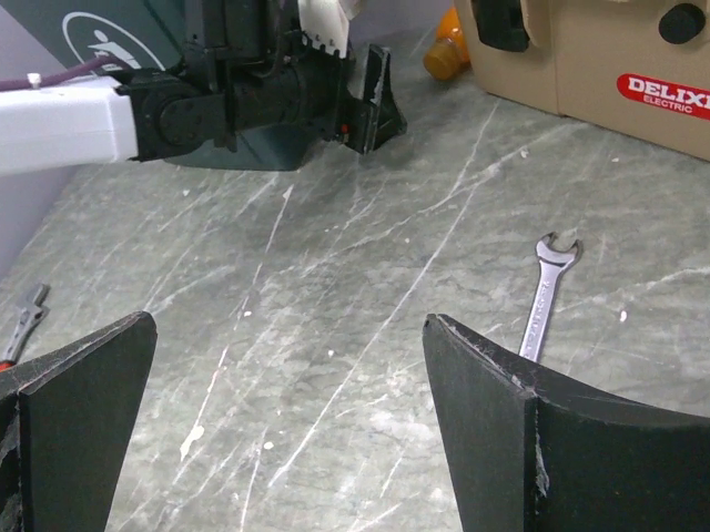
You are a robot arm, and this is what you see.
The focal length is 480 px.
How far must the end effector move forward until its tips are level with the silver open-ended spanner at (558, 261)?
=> About 16.7 centimetres
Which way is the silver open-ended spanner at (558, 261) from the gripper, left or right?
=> Right
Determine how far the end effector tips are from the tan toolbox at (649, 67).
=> About 35.8 centimetres
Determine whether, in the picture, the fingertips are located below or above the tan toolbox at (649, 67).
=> Below
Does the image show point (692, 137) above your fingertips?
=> Yes
